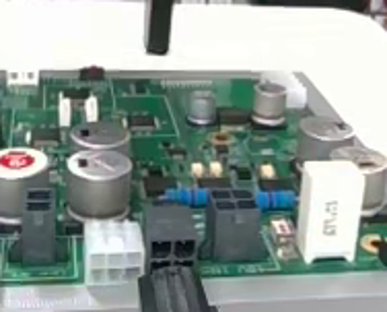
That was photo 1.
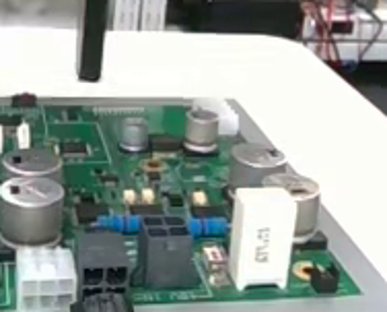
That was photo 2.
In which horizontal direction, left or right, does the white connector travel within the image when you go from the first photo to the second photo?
left
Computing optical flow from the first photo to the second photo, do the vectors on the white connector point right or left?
left
